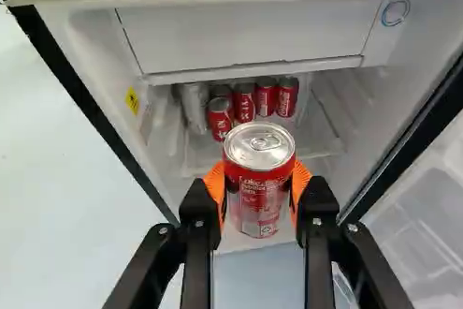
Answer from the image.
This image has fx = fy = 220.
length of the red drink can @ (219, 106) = 0.10m
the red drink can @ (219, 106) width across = 0.05m
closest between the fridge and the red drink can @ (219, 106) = the fridge
